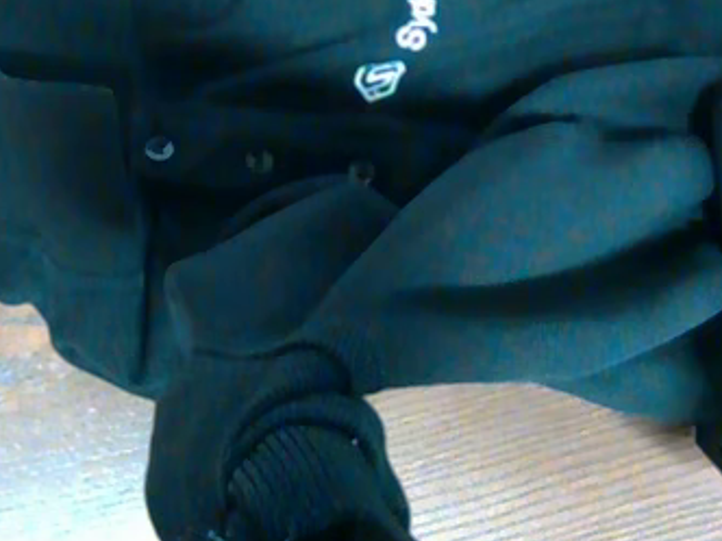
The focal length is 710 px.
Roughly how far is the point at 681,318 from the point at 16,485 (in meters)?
0.266

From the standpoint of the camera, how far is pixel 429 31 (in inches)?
12.12

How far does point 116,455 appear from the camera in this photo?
0.866ft

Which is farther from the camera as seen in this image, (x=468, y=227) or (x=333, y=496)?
(x=468, y=227)

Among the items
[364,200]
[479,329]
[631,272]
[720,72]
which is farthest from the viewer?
[720,72]

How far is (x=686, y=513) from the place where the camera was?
335 millimetres

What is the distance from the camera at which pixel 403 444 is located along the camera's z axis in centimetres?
30.0

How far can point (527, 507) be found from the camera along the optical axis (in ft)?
1.026

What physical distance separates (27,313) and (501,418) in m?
0.203

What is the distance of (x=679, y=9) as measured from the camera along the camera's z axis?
341mm

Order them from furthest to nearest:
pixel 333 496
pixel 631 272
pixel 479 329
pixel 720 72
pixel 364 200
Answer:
pixel 720 72 → pixel 631 272 → pixel 364 200 → pixel 479 329 → pixel 333 496

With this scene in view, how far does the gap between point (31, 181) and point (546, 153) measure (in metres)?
0.193

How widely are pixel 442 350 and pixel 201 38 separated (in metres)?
0.155

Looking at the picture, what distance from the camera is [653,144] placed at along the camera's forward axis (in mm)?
306

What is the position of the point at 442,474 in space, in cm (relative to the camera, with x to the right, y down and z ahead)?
(3.3, 8.7, 30.3)

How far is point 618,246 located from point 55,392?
0.746 ft

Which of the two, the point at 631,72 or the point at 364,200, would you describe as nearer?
the point at 364,200

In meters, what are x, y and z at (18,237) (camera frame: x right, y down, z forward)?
(-0.125, -0.012, 0.244)

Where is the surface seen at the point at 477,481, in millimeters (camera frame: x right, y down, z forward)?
(48, 90, 308)

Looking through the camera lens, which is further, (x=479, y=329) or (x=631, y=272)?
(x=631, y=272)

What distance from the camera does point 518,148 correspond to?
0.925 feet

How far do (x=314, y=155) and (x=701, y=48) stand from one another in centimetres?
18.7

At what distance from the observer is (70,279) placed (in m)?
0.244
